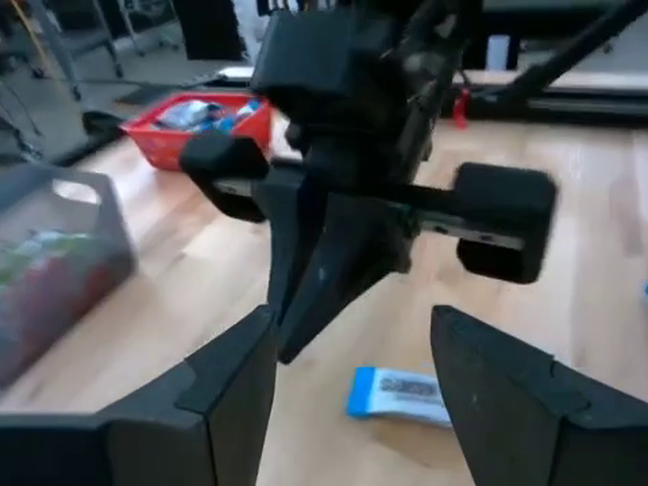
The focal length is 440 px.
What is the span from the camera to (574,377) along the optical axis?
69 mm

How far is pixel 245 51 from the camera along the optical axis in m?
3.938

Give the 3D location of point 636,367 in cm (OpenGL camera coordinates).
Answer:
(17.7, -7.1, -24.8)

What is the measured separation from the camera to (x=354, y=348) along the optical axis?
28.3 centimetres

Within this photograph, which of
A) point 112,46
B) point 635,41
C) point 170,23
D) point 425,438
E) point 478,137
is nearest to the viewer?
point 425,438

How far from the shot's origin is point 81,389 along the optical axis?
0.281 meters

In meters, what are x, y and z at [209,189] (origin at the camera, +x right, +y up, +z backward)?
(-0.067, 0.031, -0.256)

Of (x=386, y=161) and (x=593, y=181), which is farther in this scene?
(x=593, y=181)

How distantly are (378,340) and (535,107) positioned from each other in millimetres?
363

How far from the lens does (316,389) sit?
0.859ft

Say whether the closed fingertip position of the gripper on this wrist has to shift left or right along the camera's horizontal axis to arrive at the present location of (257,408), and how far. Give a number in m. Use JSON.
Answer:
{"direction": "left", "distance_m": 0.021}

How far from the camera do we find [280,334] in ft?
0.625

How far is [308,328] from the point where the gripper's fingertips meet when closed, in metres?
0.087

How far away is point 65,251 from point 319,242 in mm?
216

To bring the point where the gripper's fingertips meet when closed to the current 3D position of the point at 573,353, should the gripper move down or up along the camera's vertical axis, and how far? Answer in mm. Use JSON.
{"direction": "down", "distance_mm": 45}

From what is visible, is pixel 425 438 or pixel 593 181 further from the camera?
pixel 593 181

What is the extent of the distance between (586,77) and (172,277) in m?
0.559

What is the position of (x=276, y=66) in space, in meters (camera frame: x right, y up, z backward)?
(-0.019, 0.069, -0.172)

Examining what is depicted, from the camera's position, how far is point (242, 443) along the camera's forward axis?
7.4cm

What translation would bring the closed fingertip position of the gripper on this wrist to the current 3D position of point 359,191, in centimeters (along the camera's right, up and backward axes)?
(0.8, 4.4, -9.2)

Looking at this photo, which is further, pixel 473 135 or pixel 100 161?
pixel 100 161

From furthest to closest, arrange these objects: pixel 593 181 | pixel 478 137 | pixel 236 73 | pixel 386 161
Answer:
pixel 236 73 → pixel 478 137 → pixel 593 181 → pixel 386 161

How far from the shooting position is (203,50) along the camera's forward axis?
13.587ft

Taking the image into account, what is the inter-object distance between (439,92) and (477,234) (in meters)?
0.087

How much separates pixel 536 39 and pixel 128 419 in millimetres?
865

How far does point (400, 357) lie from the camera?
273 millimetres

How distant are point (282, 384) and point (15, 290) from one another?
0.185 metres
